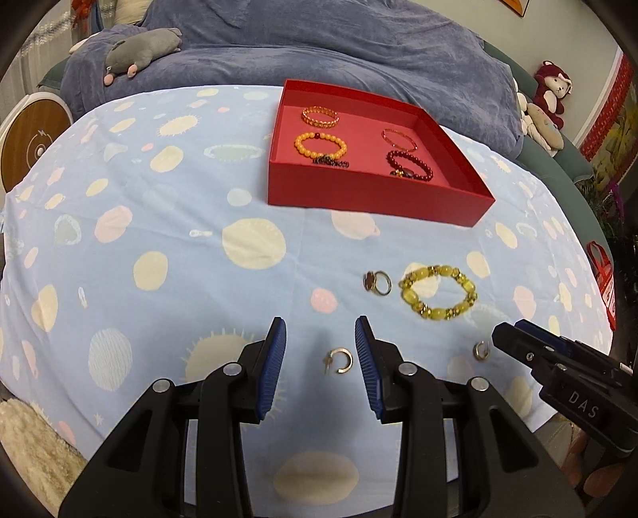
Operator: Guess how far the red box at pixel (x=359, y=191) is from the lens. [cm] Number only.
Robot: 20.7
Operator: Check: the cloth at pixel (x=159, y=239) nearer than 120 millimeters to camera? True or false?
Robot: False.
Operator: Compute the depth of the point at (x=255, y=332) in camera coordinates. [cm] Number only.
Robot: 15.4
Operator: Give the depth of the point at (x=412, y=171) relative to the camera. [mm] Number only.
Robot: 284
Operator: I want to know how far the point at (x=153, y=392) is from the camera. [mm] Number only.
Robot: 60
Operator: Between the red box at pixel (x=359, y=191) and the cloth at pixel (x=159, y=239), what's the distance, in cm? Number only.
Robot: 17.8
